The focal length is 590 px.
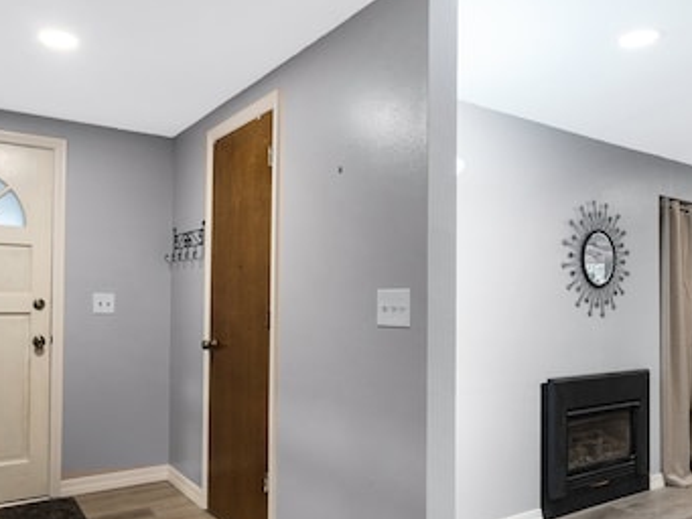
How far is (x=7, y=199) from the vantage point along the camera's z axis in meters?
3.36

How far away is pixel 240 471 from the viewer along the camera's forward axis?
289 centimetres

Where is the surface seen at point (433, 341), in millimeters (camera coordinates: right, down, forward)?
(274, 265, 1863)

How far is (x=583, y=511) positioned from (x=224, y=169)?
115 inches

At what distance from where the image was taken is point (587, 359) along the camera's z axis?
3.65 metres

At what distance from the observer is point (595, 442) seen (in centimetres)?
368

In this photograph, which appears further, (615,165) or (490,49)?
(615,165)

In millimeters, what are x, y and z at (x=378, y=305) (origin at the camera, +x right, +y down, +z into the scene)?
(112, 165, 2072)

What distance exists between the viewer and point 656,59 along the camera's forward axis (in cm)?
270

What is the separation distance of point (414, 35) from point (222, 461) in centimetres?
229

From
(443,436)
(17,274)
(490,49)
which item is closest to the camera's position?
(443,436)

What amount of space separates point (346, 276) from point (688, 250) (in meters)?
3.28

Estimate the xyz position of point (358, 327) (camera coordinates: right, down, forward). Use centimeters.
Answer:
(4, 26, 216)

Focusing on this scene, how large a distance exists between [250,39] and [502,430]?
92.8 inches

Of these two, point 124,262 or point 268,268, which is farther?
point 124,262

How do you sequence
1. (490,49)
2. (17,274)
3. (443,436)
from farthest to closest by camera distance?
(17,274) > (490,49) > (443,436)

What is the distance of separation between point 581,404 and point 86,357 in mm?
3024

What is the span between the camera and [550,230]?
3.52 metres

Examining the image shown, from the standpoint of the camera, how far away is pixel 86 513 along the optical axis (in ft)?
10.2

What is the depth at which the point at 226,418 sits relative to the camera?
9.99 ft

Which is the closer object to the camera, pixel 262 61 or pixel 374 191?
pixel 374 191

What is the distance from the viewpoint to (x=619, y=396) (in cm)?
374

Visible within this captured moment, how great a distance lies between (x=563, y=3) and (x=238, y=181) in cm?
167
